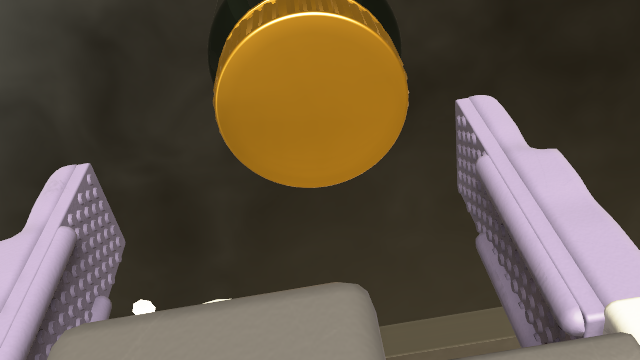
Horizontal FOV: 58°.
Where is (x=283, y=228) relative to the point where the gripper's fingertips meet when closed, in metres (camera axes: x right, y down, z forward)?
(-0.013, 0.033, 0.223)

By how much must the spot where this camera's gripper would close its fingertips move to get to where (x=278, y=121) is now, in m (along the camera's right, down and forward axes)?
(-0.002, -0.016, 0.021)

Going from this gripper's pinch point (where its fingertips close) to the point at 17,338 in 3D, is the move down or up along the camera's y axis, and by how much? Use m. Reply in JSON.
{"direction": "down", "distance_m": 0.029}

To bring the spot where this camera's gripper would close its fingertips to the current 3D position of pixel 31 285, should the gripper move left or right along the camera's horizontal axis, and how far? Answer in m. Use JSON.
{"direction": "left", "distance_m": 0.046}

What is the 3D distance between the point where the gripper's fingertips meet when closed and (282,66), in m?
0.033

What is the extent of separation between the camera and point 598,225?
10.2 centimetres

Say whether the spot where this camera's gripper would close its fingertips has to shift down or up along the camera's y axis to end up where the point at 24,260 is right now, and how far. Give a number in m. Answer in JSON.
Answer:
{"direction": "down", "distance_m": 0.018}

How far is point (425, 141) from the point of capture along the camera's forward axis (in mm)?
352

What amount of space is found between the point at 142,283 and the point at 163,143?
11.3cm

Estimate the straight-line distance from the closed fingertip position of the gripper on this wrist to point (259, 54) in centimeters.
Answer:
3.6

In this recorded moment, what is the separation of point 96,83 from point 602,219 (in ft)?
0.919

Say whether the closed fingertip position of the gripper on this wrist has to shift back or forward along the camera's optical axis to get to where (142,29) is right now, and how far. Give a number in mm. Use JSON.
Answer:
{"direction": "forward", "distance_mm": 144}

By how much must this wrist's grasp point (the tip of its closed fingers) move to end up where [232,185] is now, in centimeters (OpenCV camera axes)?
(-4.3, 0.5, 20.1)

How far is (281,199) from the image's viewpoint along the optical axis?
0.368 metres

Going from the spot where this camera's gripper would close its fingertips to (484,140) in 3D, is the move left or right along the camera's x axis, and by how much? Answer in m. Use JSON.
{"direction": "right", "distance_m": 0.047}

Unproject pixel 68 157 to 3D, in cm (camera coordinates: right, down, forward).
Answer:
(-14.7, -1.3, 34.0)

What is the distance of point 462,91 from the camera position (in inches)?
13.20

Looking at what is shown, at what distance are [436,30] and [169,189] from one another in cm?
18.3

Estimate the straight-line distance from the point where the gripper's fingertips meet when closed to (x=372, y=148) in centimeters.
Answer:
4.0

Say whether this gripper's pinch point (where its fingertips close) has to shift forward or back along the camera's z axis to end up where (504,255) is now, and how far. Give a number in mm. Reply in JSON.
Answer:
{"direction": "back", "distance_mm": 31}
